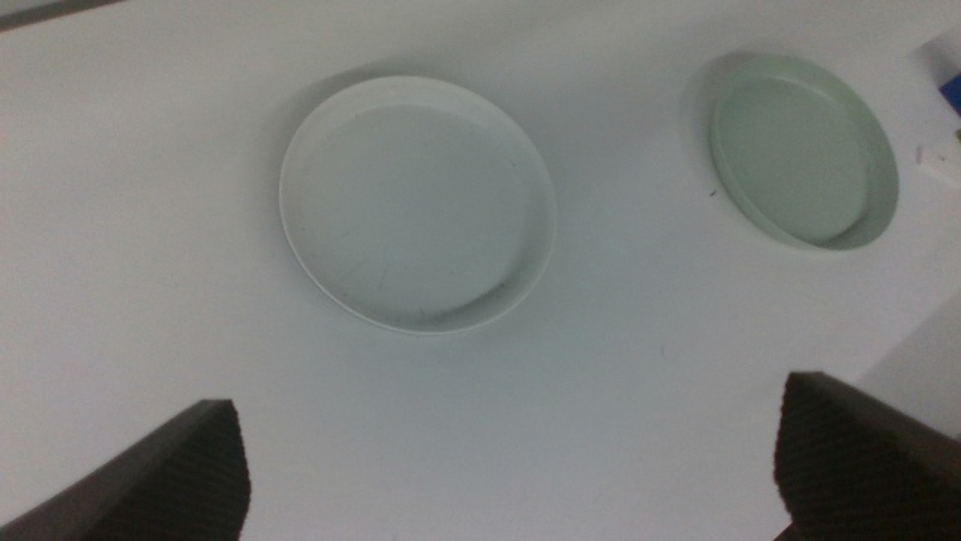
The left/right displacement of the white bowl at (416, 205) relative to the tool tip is 4.8 centimetres to the left.
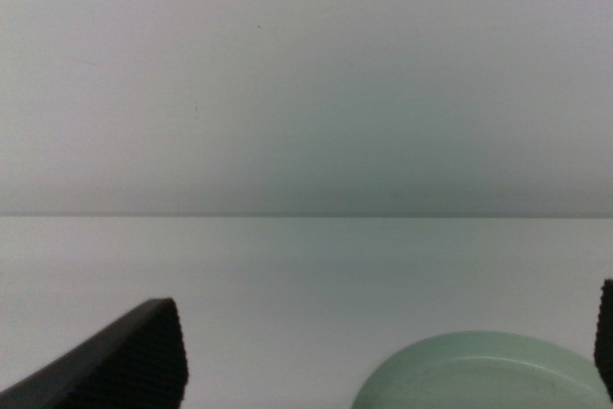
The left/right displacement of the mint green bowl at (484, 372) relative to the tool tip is 7.7 centimetres to the right.
